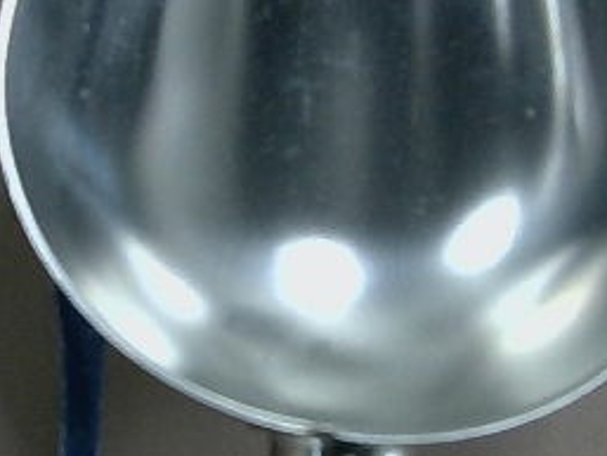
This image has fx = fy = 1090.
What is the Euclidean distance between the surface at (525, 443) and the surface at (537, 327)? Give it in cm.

Approximately 4.6 cm.

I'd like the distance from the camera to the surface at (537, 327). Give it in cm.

Approximately 15.3 cm.

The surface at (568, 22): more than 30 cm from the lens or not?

No.

